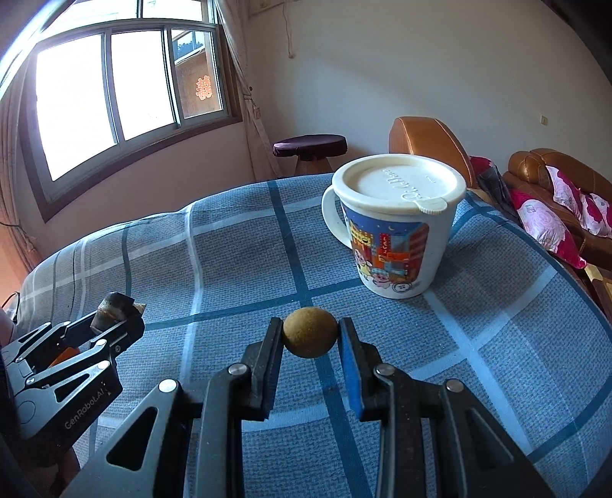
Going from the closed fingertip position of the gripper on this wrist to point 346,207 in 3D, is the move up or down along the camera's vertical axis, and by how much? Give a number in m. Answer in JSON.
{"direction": "up", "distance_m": 0.074}

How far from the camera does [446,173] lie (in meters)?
0.146

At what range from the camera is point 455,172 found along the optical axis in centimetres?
14.1

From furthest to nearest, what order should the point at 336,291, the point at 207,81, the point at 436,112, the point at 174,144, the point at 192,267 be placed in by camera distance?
the point at 436,112 > the point at 207,81 > the point at 174,144 > the point at 192,267 > the point at 336,291

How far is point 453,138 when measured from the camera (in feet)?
2.690

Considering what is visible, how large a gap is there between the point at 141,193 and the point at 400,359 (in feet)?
4.964

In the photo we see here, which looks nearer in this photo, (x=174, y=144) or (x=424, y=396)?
(x=424, y=396)

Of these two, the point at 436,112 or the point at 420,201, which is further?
the point at 436,112

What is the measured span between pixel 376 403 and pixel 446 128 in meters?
1.281

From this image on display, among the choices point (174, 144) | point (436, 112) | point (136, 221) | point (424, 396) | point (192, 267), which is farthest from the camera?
point (436, 112)

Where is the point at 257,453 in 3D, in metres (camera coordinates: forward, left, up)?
(0.103, 0.030, -0.112)

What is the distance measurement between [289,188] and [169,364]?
216mm

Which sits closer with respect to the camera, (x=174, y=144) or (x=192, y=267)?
(x=192, y=267)

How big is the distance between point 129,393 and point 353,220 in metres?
0.225

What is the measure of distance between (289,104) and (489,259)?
7.783 feet

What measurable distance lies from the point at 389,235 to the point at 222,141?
6.522 ft

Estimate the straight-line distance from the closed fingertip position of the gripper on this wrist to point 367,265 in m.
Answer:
0.075

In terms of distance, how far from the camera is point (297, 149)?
5.423 ft

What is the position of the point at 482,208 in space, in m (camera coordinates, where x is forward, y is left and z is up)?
(0.190, -0.180, 0.058)

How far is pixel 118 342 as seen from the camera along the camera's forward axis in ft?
0.357

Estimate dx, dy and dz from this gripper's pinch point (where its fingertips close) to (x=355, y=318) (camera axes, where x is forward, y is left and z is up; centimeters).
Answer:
(5.0, -3.6, -0.7)

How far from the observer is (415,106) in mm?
1600

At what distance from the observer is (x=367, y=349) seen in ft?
0.297

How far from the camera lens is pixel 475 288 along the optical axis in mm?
153

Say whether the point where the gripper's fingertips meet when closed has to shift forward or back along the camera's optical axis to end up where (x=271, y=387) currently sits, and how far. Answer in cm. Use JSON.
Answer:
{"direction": "back", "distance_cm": 5.3}

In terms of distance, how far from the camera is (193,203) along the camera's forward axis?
10.20 inches

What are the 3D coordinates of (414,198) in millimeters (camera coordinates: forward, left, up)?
(137, -69, 43)
